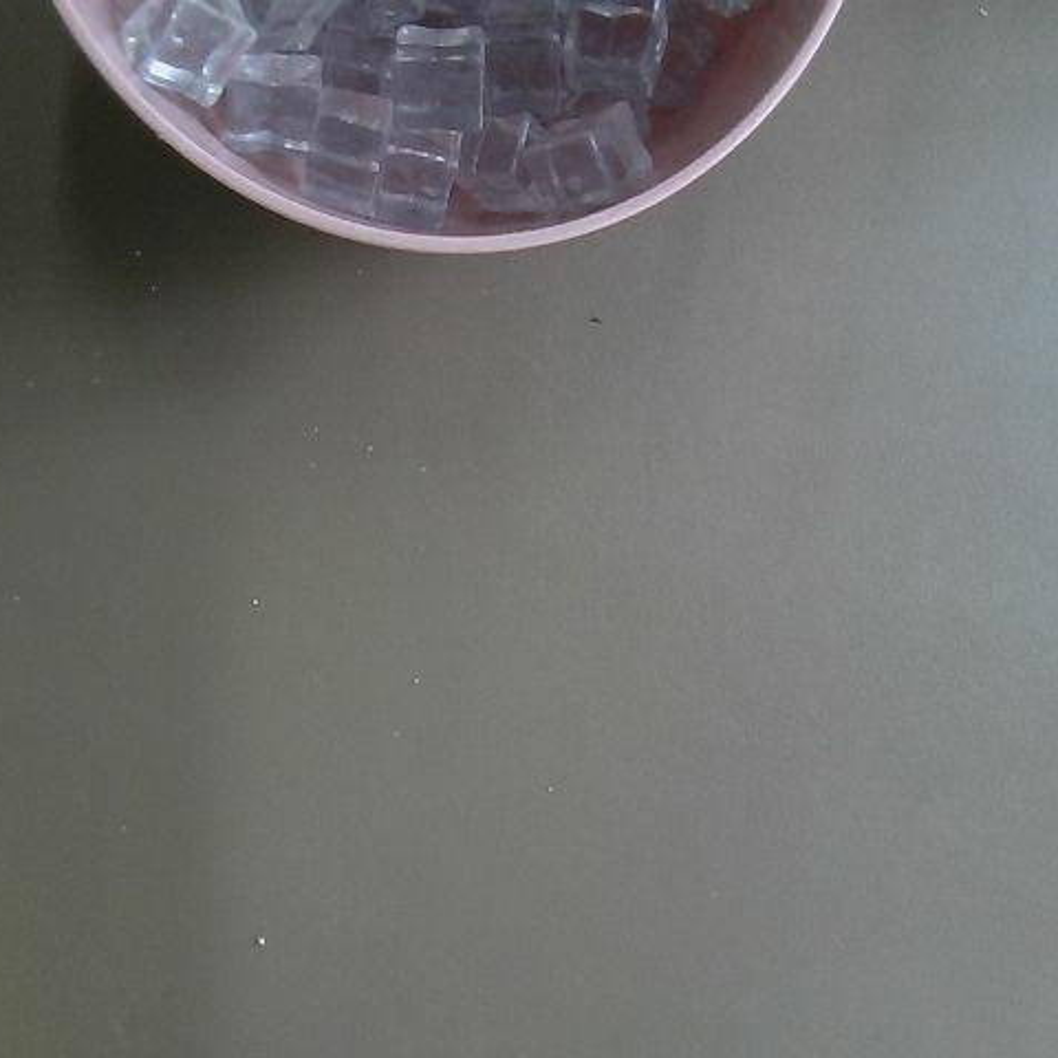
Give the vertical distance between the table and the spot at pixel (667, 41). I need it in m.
0.053

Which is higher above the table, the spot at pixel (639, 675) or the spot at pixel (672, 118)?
spot at pixel (672, 118)

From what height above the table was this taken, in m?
0.337

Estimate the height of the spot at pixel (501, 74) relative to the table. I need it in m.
0.055

